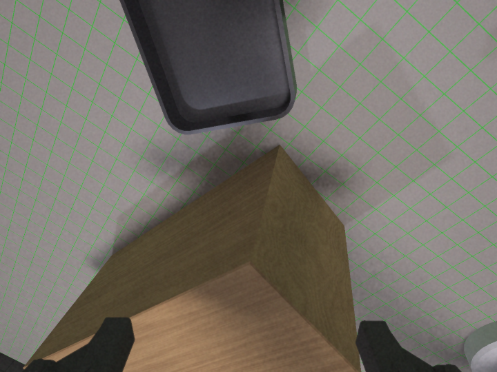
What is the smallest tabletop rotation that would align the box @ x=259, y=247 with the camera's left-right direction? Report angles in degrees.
40
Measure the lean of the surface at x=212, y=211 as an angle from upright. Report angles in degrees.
0
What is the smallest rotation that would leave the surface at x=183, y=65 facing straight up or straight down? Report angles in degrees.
0
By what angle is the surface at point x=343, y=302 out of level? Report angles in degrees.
90
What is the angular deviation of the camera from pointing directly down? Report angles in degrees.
33
